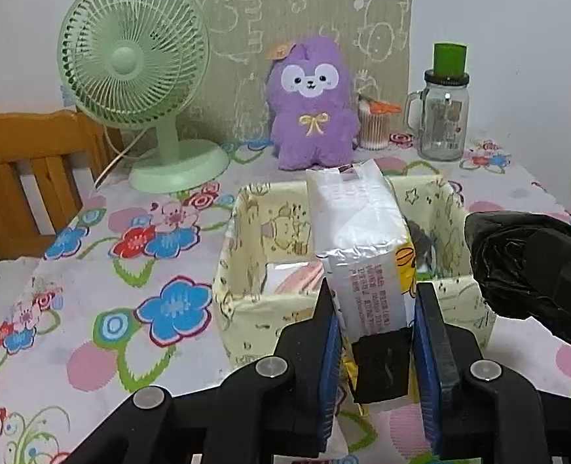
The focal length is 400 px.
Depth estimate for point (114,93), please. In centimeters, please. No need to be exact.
47 cm
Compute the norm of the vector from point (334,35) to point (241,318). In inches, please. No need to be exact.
22 in
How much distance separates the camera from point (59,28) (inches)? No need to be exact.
24 in
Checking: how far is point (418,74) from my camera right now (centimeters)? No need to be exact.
66 cm
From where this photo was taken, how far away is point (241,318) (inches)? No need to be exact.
10 in
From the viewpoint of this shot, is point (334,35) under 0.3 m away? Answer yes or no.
no
